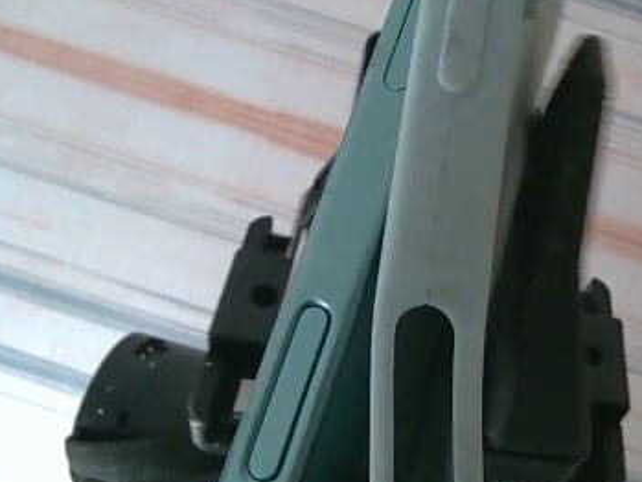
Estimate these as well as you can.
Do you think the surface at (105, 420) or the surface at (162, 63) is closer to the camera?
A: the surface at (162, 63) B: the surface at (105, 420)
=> B
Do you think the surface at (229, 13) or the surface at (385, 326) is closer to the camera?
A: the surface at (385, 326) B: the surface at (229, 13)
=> A
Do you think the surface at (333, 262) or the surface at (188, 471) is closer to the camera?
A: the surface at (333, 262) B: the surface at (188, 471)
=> A
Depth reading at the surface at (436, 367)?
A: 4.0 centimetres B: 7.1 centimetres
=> B
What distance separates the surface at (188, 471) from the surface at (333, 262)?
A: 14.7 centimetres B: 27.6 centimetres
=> A
